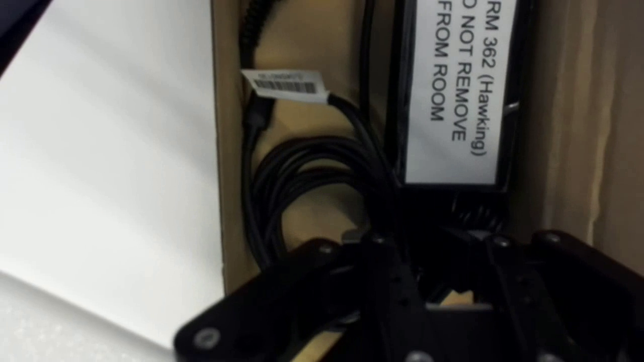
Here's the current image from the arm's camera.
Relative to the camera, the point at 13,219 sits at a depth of 17.5 centimetres.
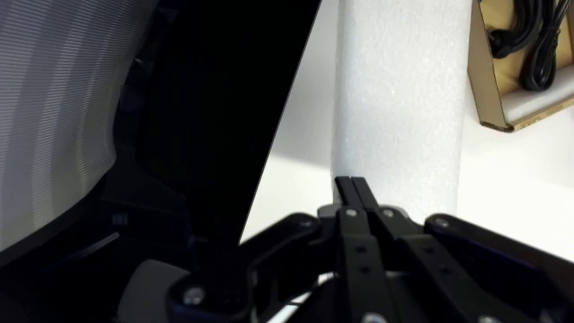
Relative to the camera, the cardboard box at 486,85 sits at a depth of 33.0 centimetres.
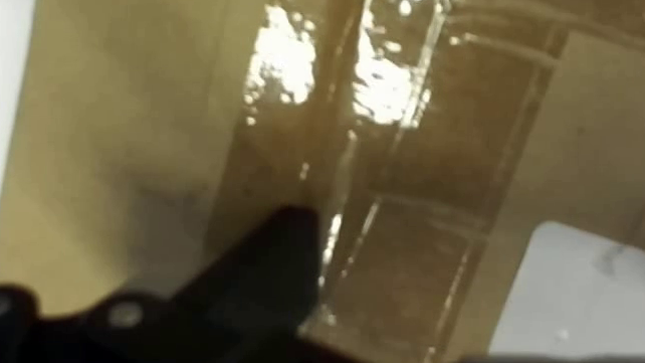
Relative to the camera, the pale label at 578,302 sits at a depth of 10.6 centimetres.
